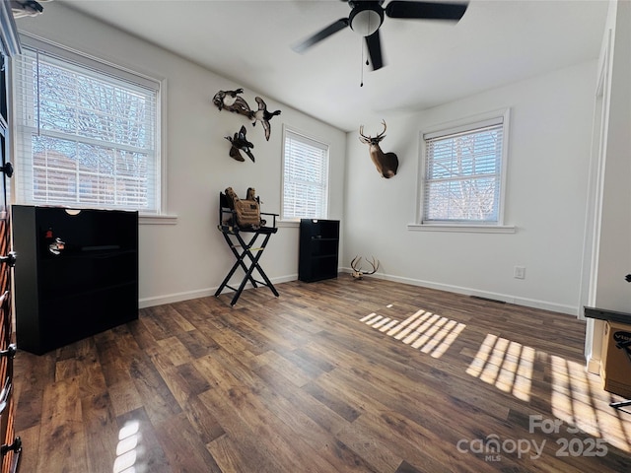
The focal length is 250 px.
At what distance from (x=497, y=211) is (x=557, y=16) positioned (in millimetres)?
1834

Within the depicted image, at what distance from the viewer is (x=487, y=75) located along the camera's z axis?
2.78 m

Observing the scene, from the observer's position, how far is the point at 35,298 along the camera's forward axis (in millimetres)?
1591

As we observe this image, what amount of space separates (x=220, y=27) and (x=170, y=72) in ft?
2.48

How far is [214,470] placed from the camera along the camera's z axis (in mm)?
885

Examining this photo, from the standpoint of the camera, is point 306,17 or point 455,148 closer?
point 306,17

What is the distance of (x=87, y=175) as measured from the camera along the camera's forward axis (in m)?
2.16

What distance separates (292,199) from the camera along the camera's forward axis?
3889mm

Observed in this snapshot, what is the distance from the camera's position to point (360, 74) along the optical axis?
9.12 feet

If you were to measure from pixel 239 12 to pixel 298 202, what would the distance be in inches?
92.9

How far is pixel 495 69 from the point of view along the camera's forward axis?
2668 mm

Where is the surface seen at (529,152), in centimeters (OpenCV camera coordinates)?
(241, -95, 283)

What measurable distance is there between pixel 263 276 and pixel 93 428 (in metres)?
1.98

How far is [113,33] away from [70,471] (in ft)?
10.1

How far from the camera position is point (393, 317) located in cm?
239

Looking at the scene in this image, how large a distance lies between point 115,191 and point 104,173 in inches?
6.7

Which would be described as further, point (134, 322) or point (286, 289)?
point (286, 289)

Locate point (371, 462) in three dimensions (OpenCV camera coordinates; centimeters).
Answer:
(21, 83, 93)

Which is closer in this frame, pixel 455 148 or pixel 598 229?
pixel 598 229

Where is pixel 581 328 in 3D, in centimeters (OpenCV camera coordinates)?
(235, 81, 222)

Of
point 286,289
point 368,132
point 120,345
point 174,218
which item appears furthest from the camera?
point 368,132

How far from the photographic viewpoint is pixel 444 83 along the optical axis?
2943 millimetres

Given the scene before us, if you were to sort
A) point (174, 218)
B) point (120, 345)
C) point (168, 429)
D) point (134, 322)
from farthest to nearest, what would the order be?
point (174, 218)
point (134, 322)
point (120, 345)
point (168, 429)
